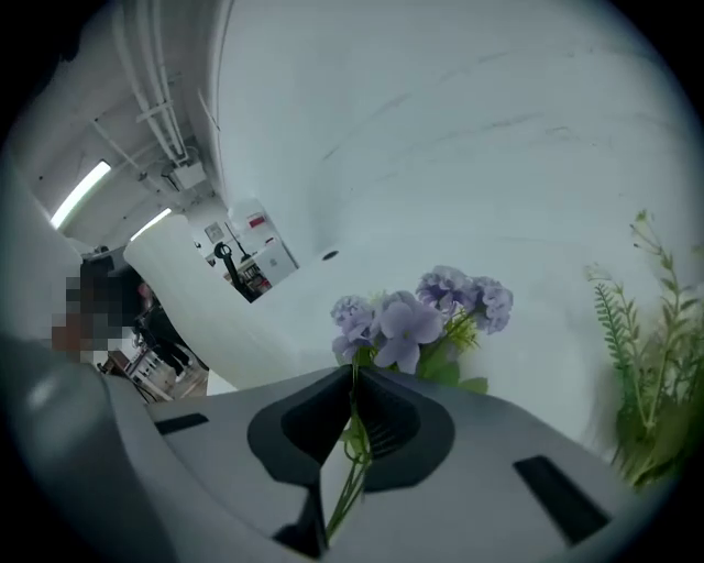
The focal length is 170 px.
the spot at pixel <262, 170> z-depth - 0.90 m
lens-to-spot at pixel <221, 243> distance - 1.52 m
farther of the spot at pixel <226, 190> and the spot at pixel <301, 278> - the spot at pixel <226, 190>
